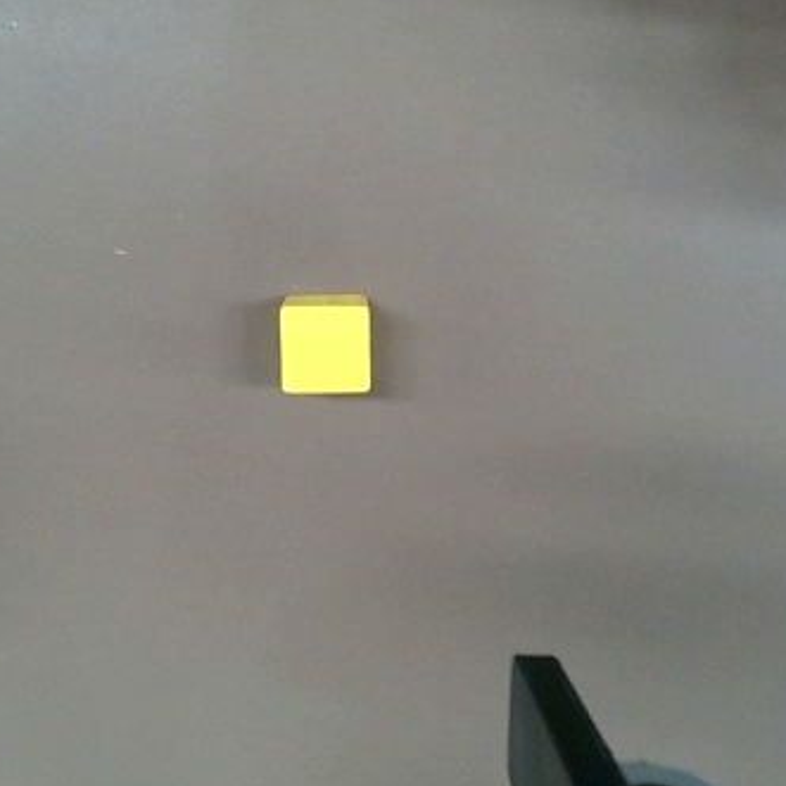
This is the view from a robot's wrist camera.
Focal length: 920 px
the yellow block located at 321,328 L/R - right
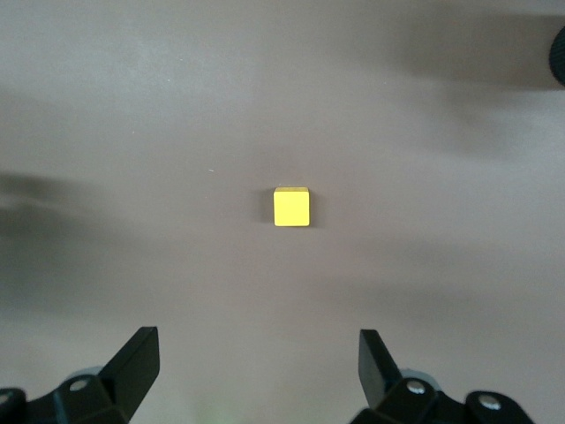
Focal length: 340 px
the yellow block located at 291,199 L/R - right
